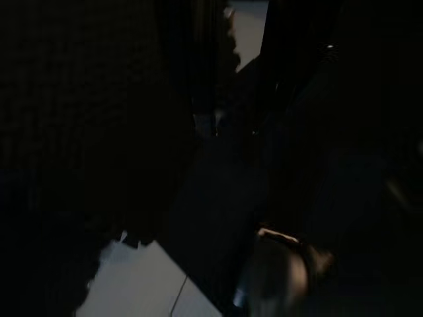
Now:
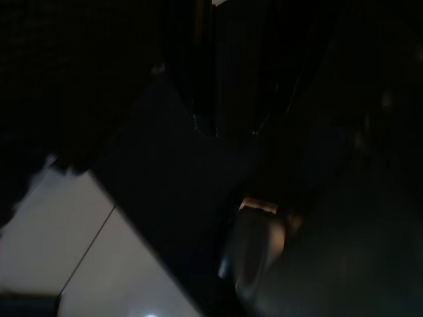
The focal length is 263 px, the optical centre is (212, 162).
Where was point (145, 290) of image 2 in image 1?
out of view
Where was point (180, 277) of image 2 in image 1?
out of view
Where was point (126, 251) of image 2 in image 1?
out of view
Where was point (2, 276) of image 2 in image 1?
out of view
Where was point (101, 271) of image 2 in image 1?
out of view
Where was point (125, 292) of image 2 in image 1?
out of view
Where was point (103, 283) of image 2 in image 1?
out of view
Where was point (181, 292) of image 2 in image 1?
out of view
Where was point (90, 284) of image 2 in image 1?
out of view
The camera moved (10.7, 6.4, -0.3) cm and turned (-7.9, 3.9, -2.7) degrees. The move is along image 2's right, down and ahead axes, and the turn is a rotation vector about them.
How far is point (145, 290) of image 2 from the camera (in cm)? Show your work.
Match in image 1: out of view, so can't triangulate
Depth ≈ 51.4 cm
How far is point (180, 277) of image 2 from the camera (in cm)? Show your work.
Match in image 1: out of view, so can't triangulate
Depth ≈ 52.8 cm
